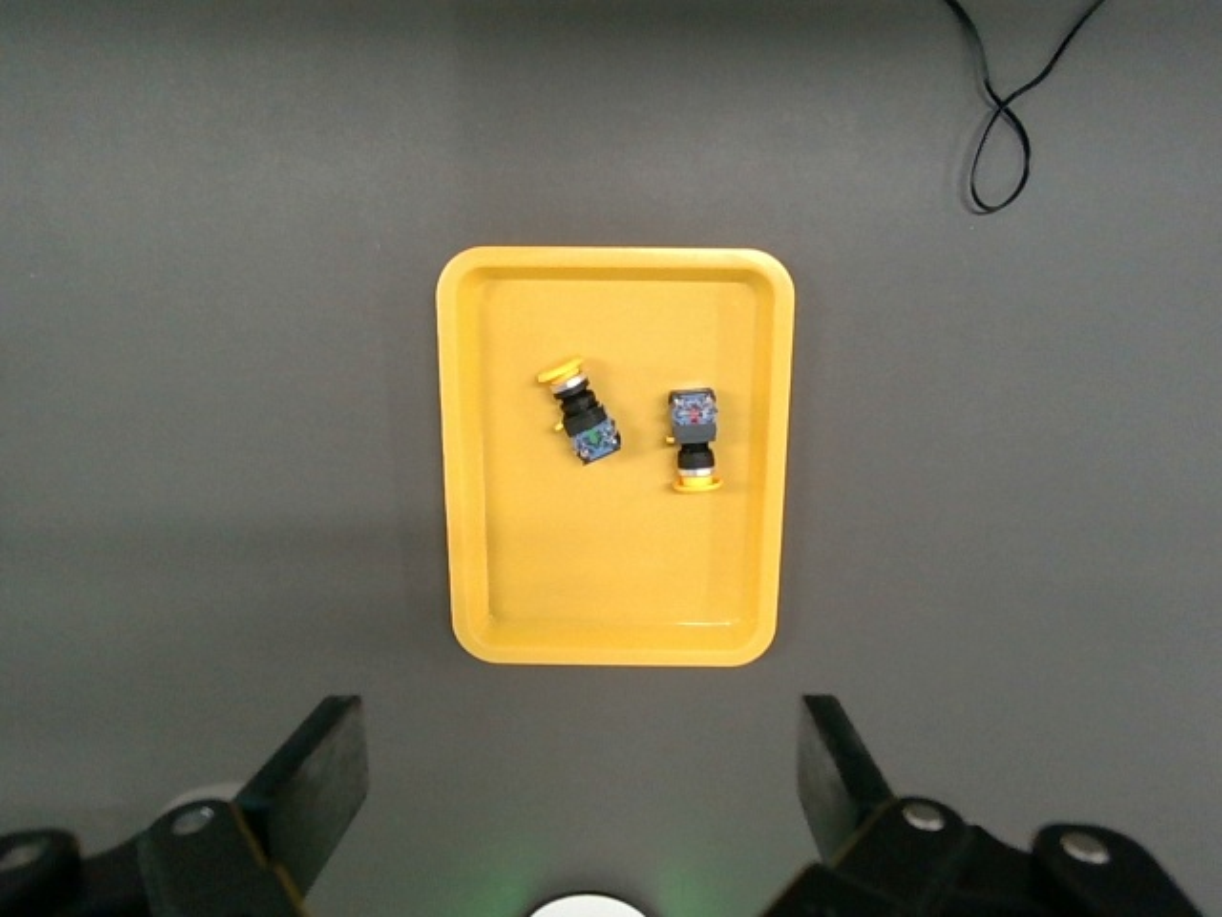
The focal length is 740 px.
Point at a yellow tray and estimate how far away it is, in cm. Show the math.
Position in the image: (583, 564)
Endpoints: (611, 664), (616, 249)
Span in the image = sqrt((616 - 611)**2 + (664 - 249)**2) = 415 px
Physical span ~ 33.4 cm
Distance from the camera = focal length * physical span / span in the image = 740 * 33.4 / 415 = 59.6 cm
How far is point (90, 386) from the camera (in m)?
0.601
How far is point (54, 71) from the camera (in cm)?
54.8
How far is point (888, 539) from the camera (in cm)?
61.4
